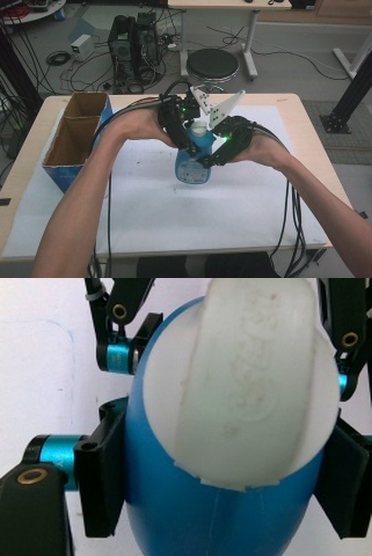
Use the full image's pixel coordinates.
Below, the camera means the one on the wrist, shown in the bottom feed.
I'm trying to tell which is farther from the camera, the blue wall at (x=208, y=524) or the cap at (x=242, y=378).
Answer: blue wall
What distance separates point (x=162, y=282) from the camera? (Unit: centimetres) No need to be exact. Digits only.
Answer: 32
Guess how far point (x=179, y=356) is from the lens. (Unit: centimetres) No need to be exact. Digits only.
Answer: 7
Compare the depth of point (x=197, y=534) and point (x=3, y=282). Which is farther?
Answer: point (x=3, y=282)
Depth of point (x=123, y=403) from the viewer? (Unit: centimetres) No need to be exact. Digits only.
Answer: 11
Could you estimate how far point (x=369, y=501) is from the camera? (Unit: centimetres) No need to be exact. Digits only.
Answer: 8
